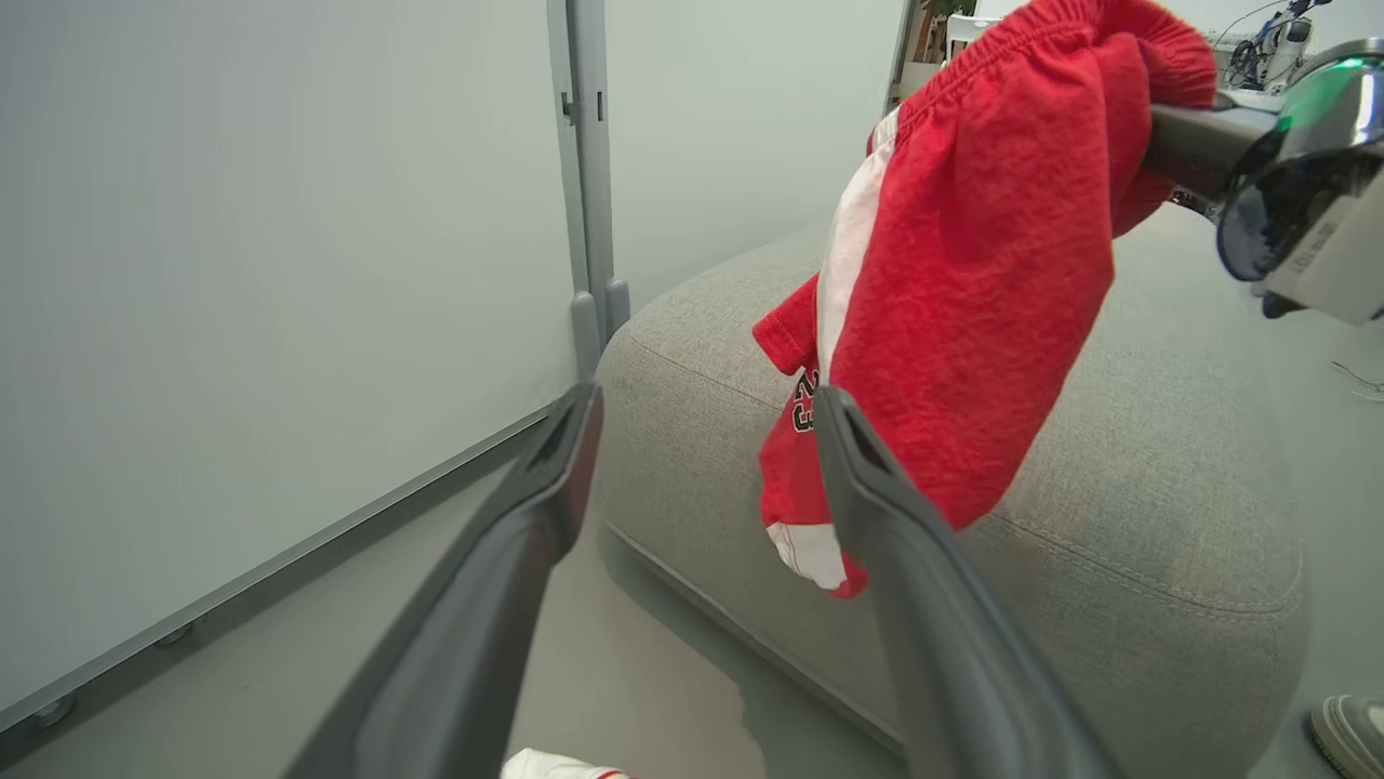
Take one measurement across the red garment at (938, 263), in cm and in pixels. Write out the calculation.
Real span ~ 10.0 cm
Edges: (841, 204), (1078, 349)
Apparent span = sqrt((1078 - 841)**2 + (349 - 204)**2) = 278 px
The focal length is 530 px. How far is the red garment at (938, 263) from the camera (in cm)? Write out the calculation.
Depth = focal length * real span / apparent span = 530 * 10.0 / 278 = 19.1 cm
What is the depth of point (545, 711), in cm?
51.2
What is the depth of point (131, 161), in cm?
36.8
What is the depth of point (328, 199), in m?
0.484
